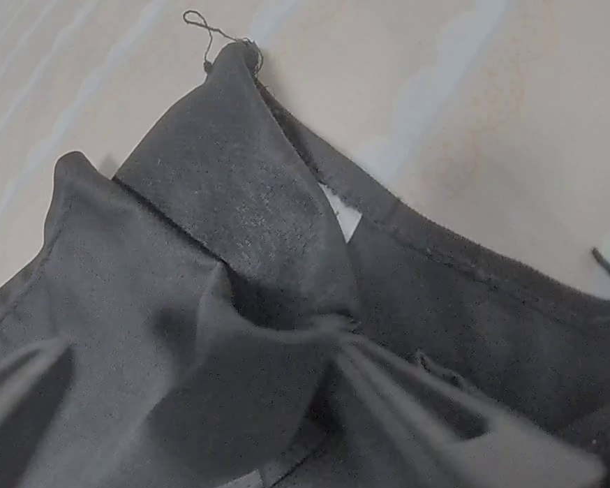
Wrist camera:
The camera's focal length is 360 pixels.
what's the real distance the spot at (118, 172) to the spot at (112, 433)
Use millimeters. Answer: The straight-line distance between the spot at (118, 172) and the spot at (112, 433) is 100 millimeters.
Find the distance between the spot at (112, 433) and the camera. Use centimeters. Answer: The spot at (112, 433) has a depth from the camera of 11.0 centimeters.
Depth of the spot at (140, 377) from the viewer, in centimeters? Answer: The camera sees the spot at (140, 377) at a depth of 11.1 centimeters.
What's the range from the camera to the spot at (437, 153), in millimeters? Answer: The spot at (437, 153) is at a depth of 111 millimeters.
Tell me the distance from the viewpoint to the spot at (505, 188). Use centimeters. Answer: From where the picture was taken, the spot at (505, 188) is about 10.4 centimeters away.
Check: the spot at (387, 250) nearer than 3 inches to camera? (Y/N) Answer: N
